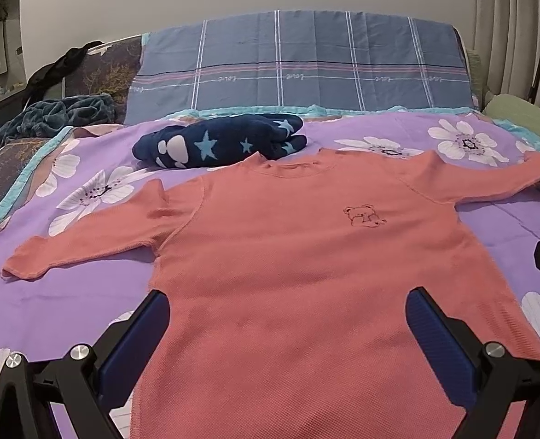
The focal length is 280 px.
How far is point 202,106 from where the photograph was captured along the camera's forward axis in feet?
3.055

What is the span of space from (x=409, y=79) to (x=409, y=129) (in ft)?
1.632

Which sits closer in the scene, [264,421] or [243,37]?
[264,421]

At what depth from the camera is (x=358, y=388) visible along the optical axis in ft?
0.608

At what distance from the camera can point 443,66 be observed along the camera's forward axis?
95.0cm

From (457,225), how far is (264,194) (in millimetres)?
268

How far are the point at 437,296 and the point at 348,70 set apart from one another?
100.0 cm

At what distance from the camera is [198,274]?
29.3 centimetres

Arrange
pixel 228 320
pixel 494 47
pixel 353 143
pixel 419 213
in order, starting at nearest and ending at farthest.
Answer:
pixel 228 320 → pixel 419 213 → pixel 353 143 → pixel 494 47

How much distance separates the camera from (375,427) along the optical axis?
0.156 m

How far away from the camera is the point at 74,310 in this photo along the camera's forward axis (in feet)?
0.849

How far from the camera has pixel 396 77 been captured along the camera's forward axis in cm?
97.5

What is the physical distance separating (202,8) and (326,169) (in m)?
1.163

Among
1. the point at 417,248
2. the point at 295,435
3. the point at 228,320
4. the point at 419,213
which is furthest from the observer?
the point at 419,213

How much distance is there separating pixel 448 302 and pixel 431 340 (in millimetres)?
192

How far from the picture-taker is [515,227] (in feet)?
0.935

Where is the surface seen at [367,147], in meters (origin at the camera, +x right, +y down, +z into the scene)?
(0.196, -0.146, 0.536)

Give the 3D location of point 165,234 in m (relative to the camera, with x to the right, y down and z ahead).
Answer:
(-0.130, 0.019, 0.338)

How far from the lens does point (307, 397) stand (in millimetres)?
185

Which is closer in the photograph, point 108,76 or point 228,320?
point 228,320

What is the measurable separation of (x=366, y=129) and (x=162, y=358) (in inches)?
26.34

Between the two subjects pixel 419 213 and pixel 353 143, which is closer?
pixel 419 213

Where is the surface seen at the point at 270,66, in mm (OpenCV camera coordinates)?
(-7, -573, 961)
